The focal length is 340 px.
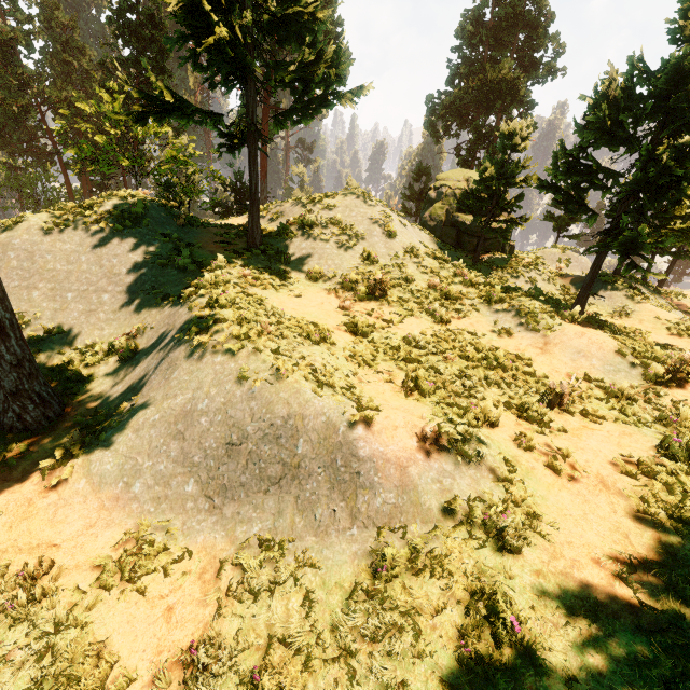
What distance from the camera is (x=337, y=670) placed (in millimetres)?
3814

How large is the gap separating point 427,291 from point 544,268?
955cm

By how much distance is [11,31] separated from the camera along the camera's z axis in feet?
120

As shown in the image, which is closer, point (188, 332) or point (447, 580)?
point (447, 580)

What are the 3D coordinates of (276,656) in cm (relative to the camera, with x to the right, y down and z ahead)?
(-80, 364, 404)

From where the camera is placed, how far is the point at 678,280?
69.6m

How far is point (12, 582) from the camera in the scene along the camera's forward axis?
15.4 feet

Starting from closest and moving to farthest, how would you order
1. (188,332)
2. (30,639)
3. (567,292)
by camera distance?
1. (30,639)
2. (188,332)
3. (567,292)

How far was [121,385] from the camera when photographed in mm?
8250

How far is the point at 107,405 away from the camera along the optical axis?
7.89 metres

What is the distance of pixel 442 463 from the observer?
214 inches

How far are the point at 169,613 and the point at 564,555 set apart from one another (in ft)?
17.2

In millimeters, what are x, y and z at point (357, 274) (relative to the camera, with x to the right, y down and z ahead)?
(440, -2504, 12234)

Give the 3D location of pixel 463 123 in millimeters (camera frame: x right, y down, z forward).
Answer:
(11431, -21453, 33406)

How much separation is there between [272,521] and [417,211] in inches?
1391

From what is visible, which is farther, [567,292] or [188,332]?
[567,292]

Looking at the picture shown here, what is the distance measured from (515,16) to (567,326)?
103ft

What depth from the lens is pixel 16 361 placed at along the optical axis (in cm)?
686

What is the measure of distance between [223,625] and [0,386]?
21.3ft

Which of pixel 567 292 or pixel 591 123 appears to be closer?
pixel 591 123

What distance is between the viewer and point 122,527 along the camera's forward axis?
5.54m

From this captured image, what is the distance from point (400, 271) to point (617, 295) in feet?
35.7

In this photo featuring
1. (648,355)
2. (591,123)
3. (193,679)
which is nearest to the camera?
(193,679)
